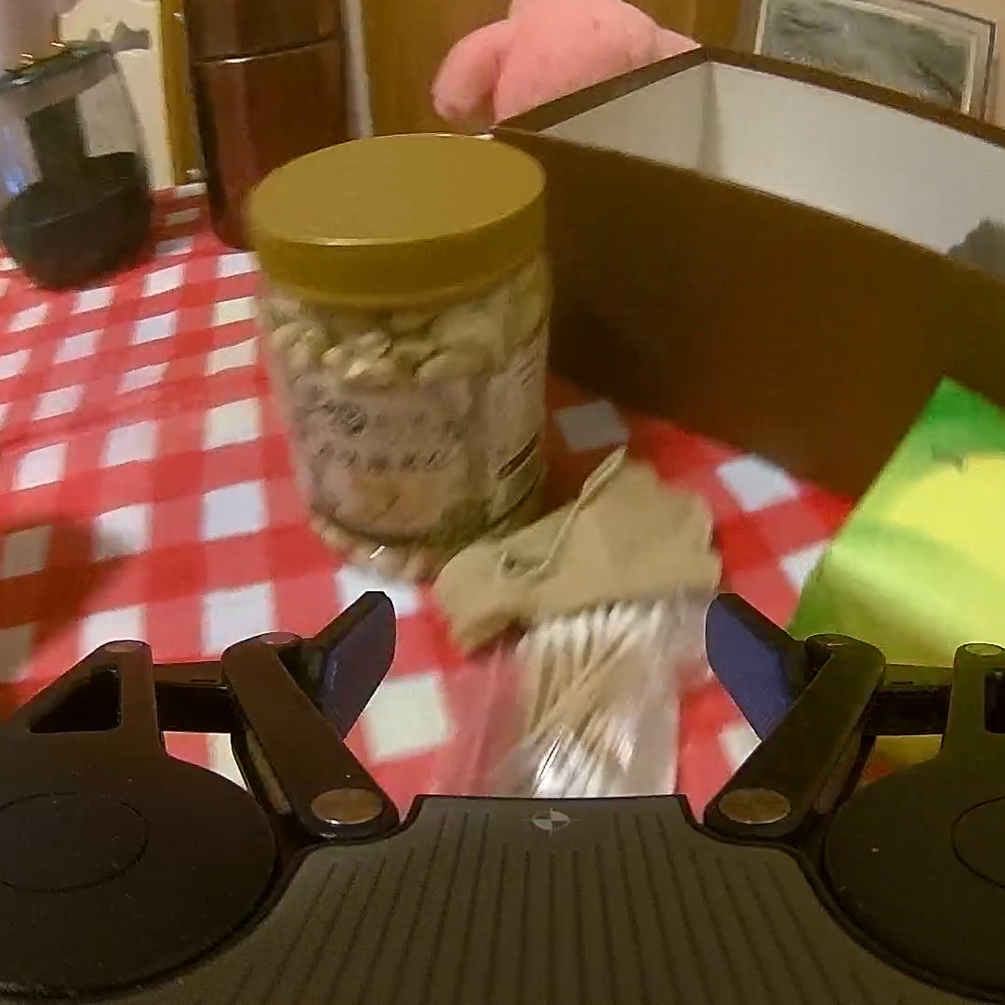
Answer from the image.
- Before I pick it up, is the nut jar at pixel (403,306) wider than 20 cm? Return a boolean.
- false
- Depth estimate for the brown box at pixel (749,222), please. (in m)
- 0.228 m
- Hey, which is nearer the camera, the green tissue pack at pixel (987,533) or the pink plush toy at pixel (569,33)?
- the green tissue pack
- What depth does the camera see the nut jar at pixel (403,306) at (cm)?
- 18.0 cm
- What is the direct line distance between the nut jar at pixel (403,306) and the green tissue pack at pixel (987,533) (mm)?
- 167 mm
